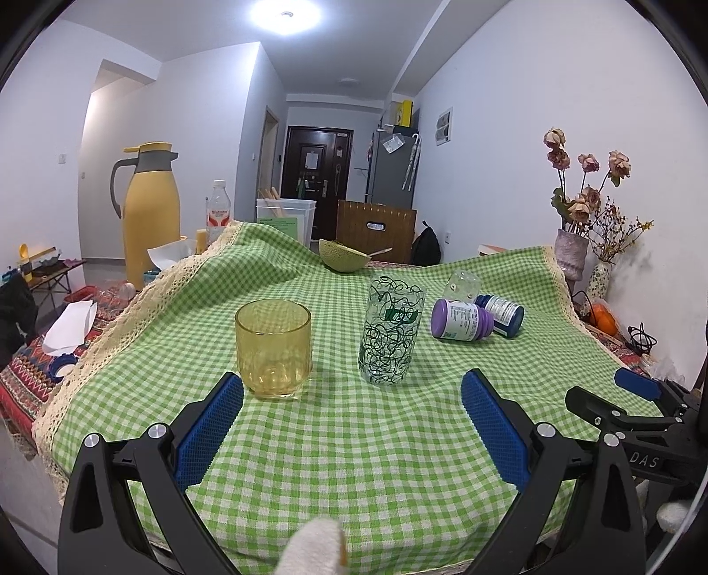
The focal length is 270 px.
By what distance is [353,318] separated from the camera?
459 millimetres

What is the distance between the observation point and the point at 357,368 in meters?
0.332

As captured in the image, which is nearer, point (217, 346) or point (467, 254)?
point (217, 346)

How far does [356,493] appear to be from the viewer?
0.553ft

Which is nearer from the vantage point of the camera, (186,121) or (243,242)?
(243,242)

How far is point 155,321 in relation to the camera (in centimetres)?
32.9

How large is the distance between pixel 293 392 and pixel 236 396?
0.170 meters

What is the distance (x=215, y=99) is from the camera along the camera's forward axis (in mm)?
2046

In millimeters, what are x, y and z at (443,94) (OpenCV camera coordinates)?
(914, -2008, 2033)

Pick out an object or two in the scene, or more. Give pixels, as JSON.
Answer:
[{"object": "upright yellow glass", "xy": [273, 348]}]

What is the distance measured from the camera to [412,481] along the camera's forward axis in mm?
179

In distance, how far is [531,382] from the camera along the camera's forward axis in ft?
1.046

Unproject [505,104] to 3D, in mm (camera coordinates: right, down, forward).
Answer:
(919, -1142, 1114)

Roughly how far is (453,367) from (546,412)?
14.7 cm

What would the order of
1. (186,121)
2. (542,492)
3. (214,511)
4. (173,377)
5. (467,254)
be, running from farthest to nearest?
(186,121) > (467,254) > (173,377) > (214,511) > (542,492)

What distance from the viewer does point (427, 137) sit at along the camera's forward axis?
2562 millimetres

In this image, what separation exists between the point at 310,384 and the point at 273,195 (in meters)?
0.638

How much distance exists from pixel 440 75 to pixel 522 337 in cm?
298.4
